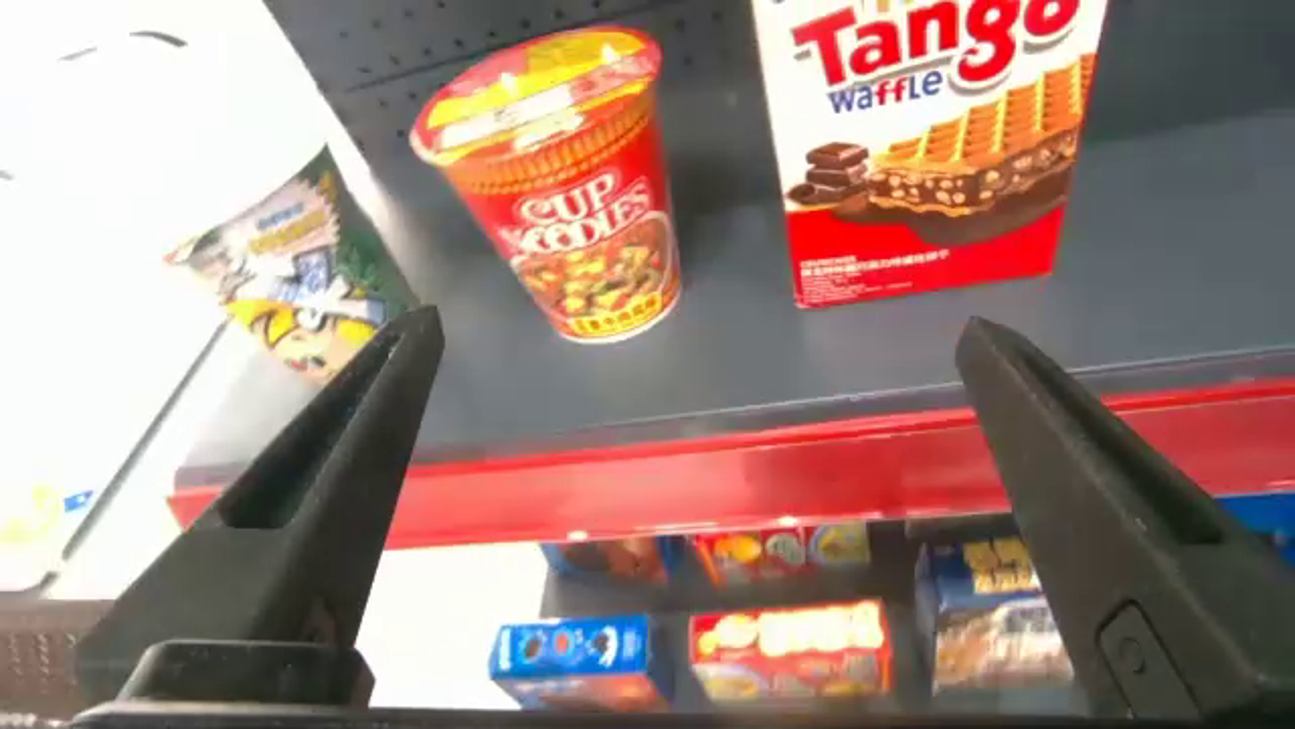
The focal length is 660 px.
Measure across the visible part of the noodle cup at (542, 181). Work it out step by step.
Physical size ≈ 12.0 cm
Opposite edges: (531, 40), (555, 329)
Size in the image = √((555 - 531)² + (329 - 40)²) = 290 px
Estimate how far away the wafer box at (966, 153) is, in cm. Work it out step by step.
Physical size ≈ 9.8 cm
Opposite edges: (778, 153), (1077, 153)
Size in the image = 1077 - 778 = 299 px
Distance = focal length · physical size / size in the image = 660 · 9.8 / 299 = 21.6 cm
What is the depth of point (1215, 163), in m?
0.270
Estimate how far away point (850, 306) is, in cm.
27.1
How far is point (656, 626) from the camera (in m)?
0.585
